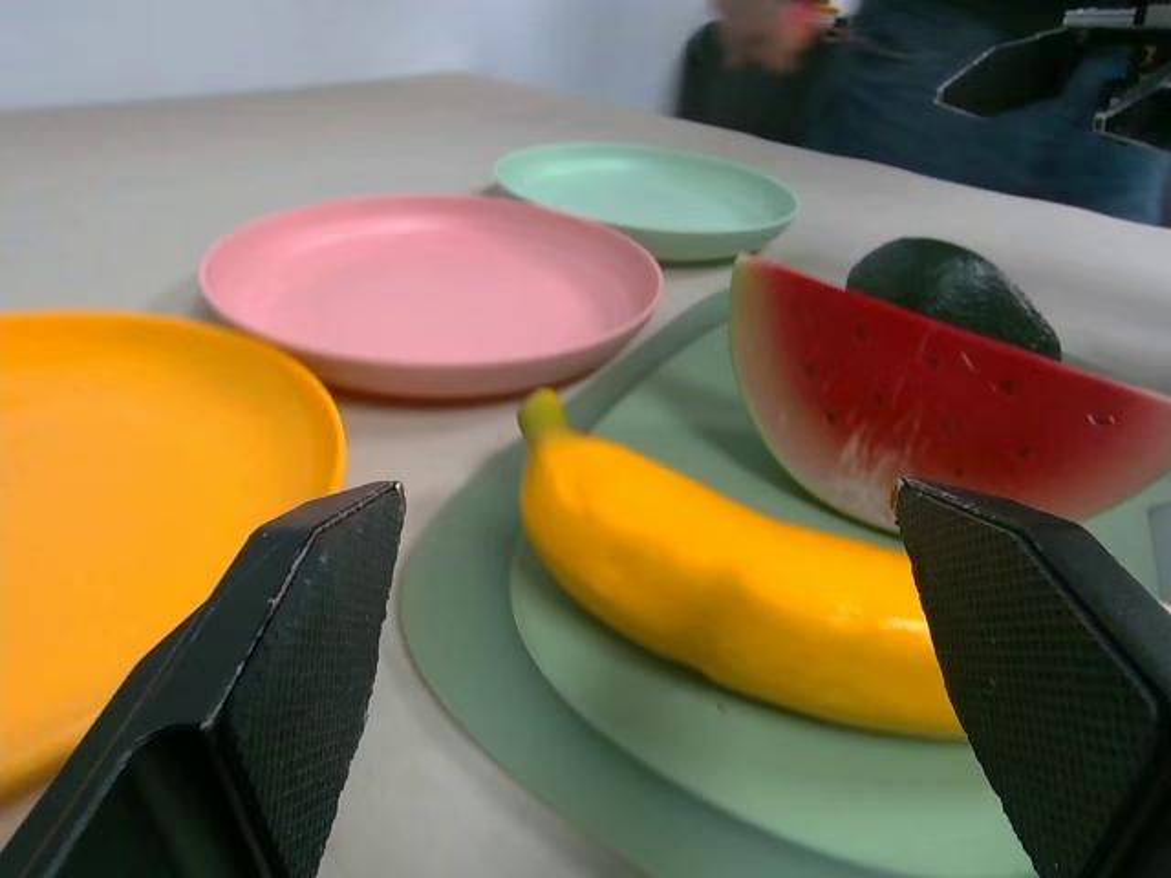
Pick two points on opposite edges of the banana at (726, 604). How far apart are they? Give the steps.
Actual size ≈ 3.7 cm
Endpoints: (696, 671), (766, 518)
Size in pixels = √((766 − 696)² + (671 − 518)²) = 168 px
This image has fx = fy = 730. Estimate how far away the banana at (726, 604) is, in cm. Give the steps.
Distance = focal length × actual size ÷ size in pixels = 730 × 3.7 ÷ 168 = 16.1 cm
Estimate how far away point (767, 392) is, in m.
0.212
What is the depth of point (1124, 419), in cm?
16.8
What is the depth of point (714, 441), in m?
0.247
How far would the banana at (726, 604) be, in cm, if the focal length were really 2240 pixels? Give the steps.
Distance = focal length × actual size ÷ size in pixels = 2240 × 3.7 ÷ 168 = 49.3 cm
